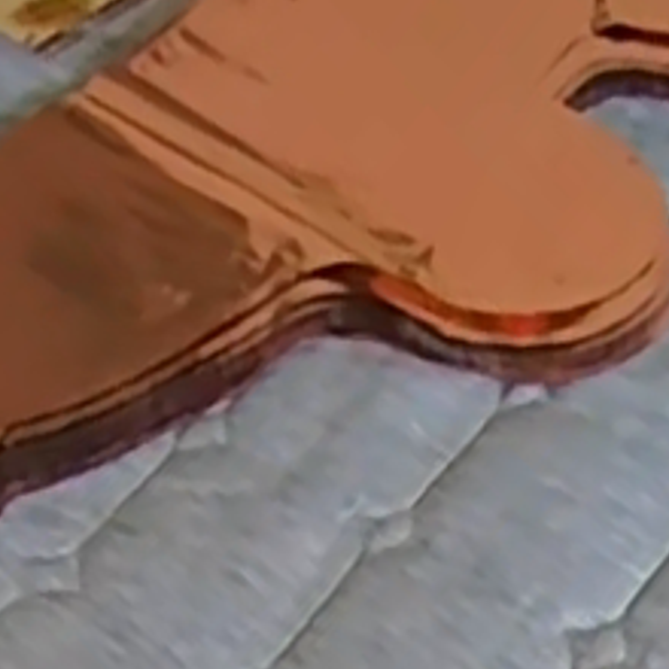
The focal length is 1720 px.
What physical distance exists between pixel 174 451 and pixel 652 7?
24.7 cm

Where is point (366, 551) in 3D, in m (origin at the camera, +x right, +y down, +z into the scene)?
(0.008, 0.058, 0.454)

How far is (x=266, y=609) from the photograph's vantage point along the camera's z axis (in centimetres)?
43.9

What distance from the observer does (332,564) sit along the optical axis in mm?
451

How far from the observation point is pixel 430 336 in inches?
19.86

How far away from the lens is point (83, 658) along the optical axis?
426 mm

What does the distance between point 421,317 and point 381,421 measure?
39mm

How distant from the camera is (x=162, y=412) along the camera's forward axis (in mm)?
487

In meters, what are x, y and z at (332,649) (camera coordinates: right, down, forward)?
(0.000, 0.080, 0.430)

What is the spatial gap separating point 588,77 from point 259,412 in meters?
0.181

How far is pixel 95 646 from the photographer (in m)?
0.430

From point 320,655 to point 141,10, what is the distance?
29.5 centimetres

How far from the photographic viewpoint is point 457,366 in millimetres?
498

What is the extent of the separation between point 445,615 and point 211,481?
0.079 metres

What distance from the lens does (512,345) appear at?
1.648ft

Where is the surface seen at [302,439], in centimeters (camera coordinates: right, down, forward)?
(-0.9, 2.9, 48.0)

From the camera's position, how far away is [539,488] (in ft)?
1.523
